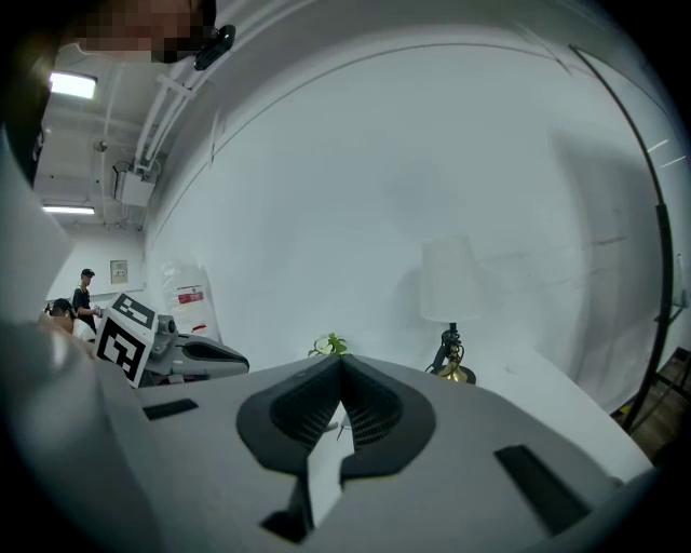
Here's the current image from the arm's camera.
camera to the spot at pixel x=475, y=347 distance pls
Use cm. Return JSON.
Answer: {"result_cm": 41.3}
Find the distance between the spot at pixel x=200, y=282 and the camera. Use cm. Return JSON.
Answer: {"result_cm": 92.1}
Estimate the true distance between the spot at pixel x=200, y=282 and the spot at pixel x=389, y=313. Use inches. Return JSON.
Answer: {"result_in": 48.3}
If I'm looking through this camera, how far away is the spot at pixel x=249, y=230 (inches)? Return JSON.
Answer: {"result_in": 29.2}
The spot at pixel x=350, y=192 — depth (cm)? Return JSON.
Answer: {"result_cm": 54.5}
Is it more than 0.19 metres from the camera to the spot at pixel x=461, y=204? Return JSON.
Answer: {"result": true}
